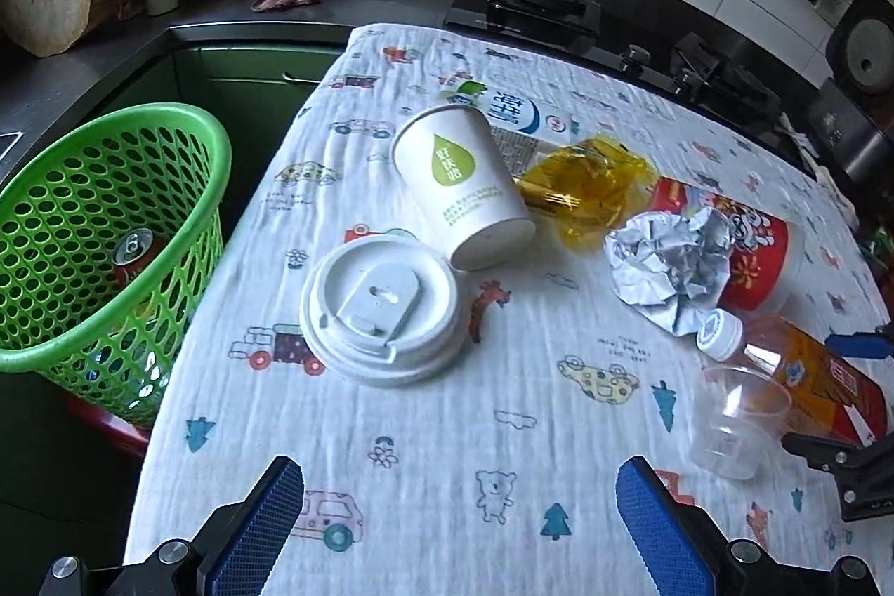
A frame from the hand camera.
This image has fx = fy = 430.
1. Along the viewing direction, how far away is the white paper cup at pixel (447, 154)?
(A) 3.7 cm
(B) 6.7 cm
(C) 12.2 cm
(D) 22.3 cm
D
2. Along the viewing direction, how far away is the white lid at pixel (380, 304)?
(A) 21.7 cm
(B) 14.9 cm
A
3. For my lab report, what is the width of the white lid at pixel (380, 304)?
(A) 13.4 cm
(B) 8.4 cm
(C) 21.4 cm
B
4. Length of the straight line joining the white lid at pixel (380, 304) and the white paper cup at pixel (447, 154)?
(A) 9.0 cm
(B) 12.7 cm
A
